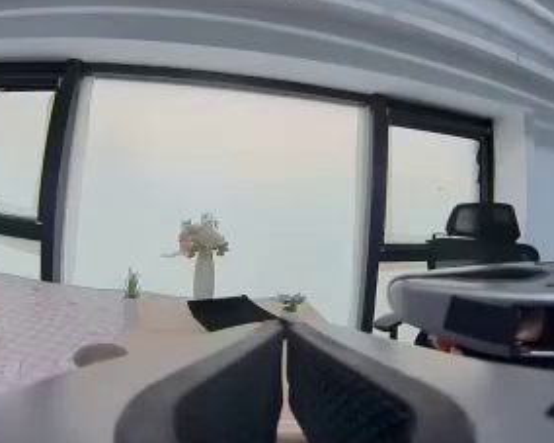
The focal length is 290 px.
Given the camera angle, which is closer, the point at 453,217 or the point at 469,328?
the point at 469,328

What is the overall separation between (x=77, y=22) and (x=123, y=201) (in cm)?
91.2

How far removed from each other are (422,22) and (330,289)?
1466mm

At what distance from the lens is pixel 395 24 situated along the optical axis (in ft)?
3.860

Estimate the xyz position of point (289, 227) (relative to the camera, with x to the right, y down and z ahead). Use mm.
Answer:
(68, 33, 1591)

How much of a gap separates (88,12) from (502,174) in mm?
2563

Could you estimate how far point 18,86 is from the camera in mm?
1231

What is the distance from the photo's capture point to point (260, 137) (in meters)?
1.535

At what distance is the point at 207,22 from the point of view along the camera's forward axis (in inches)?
44.02

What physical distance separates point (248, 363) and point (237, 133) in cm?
152.4

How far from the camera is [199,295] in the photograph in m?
1.045

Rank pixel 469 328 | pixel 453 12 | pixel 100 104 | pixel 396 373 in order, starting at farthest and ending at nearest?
pixel 100 104 > pixel 453 12 > pixel 469 328 > pixel 396 373

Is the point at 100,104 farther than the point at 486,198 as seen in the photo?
No

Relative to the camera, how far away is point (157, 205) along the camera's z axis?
1473 millimetres

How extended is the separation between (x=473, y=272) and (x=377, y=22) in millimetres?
1457

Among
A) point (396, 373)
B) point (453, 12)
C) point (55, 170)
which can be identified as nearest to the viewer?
point (396, 373)

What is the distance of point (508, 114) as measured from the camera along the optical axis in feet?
5.112

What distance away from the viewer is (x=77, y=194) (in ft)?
4.585

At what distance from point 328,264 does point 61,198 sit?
4.799 feet

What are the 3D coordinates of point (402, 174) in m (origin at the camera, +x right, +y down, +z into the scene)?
(0.753, -0.268, 1.661)

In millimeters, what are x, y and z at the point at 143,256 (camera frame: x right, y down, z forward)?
(-692, 194, 1478)

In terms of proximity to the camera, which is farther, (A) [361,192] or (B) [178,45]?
(A) [361,192]

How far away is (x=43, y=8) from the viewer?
37.69 inches
